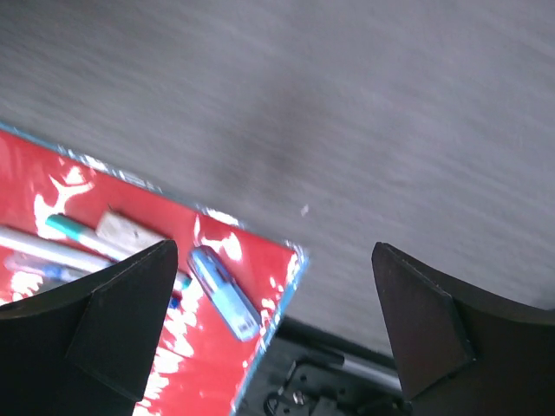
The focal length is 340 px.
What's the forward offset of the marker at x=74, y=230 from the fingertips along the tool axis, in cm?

7.2 centimeters along the approach axis.

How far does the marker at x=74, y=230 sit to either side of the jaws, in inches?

6.2 inches left, roughly.

